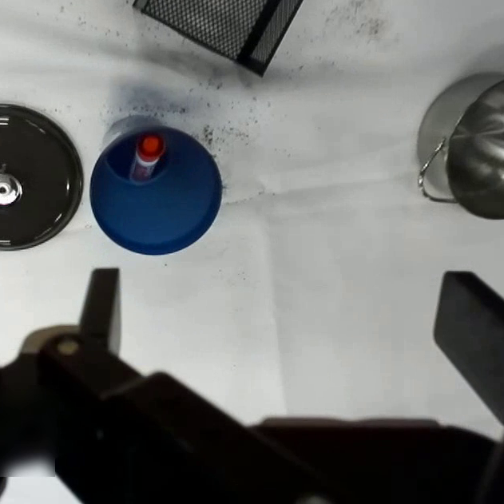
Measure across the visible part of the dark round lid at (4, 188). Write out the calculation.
Real span ≈ 12.0 cm
Edges: (4, 105), (4, 249)
Apparent span = 249 - 105 = 144 px
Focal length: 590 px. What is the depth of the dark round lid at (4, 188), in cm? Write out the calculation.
Depth = focal length * real span / apparent span = 590 * 12.0 / 144 = 49.2 cm
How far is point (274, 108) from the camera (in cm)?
48.5
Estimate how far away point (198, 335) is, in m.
0.556
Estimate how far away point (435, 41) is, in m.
0.486
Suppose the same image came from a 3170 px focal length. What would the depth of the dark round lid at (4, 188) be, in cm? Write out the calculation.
Depth = focal length * real span / apparent span = 3170 * 12.0 / 144 = 264.2 cm
